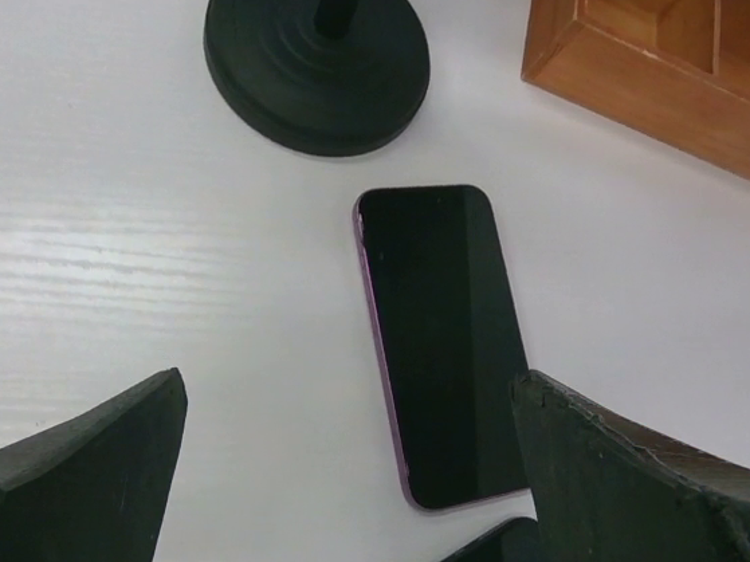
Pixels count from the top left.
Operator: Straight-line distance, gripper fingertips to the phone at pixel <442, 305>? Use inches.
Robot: 5.0 inches.
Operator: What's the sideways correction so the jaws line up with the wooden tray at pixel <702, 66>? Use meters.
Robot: Close to 0.191 meters right.
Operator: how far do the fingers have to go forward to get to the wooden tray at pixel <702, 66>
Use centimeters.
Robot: 22.3 centimeters.
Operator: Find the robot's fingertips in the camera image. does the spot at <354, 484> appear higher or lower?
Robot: In the camera image, the spot at <354, 484> appears lower than the robot's fingertips.
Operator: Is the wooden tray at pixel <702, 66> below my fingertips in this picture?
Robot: No.
